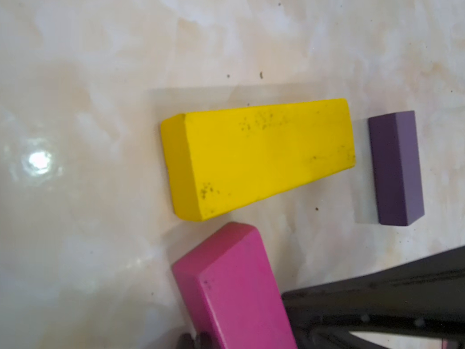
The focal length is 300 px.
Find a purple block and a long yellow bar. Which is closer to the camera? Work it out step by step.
Purple block: pixel (394, 167), depth ≈ 16.8 cm
Long yellow bar: pixel (258, 158), depth ≈ 10.0 cm
Depths: 10.0 < 16.8
Closer: long yellow bar
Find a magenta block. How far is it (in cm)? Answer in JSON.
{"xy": [238, 327], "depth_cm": 9.1}
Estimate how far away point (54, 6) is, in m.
0.079
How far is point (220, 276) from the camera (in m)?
0.089
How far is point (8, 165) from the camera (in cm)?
7.2
